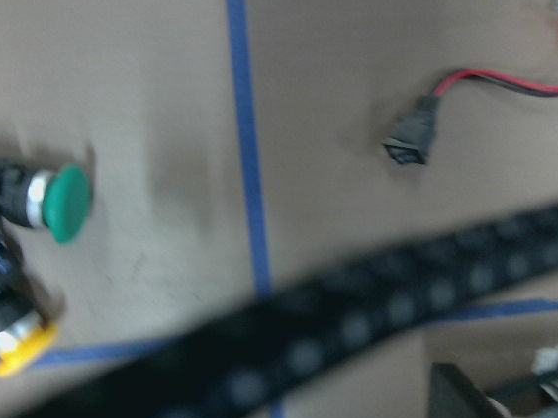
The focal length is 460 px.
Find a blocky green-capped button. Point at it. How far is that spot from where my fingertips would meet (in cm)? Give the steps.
Where the fingertips would meet: at (286, 376), depth ≈ 16.0 cm
Blocky green-capped button: at (66, 200), depth ≈ 21.7 cm
Ahead = object depth - fingertip depth = 21.7 - 16.0 = 5.7 cm
Right of the fingertips ≈ -9.9 cm
Down from the fingertips ≈ -6.3 cm
Distance = √(ahead² + right² + down²) = √(5.7² + (-9.9)² + (-6.3)²) = 13.0 cm
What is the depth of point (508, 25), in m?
0.247
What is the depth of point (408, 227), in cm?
27.0
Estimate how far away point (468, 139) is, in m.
0.261
